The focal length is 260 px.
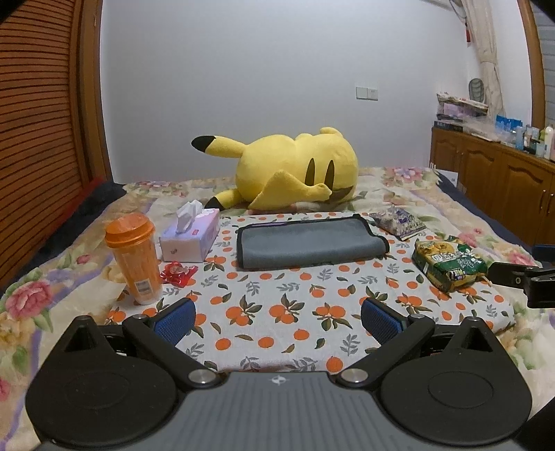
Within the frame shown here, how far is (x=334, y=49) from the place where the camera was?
1420mm

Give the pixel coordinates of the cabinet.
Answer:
(503, 180)

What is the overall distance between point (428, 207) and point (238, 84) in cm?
145.1

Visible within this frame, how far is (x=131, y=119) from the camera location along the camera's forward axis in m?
1.55

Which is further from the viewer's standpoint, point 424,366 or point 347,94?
point 347,94

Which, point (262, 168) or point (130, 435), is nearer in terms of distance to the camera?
point (130, 435)

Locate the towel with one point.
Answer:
(309,244)

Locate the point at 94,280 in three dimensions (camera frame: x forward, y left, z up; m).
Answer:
(0.442, 0.395, -0.086)

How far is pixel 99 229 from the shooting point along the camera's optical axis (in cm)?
61.0

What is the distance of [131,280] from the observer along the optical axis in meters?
0.35

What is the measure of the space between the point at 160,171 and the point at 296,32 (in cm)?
143.0

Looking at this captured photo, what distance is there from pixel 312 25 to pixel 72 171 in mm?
1714

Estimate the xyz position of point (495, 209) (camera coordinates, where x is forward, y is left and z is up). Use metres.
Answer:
(1.140, -1.291, 0.185)

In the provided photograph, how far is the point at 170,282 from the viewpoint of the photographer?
435 millimetres

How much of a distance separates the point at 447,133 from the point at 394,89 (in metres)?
0.51

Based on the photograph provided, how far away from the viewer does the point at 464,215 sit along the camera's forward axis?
0.73 metres

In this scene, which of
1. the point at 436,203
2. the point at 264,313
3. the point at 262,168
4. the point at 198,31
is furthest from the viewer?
the point at 198,31

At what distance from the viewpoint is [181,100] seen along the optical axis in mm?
1534

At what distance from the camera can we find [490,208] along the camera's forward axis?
118.9cm
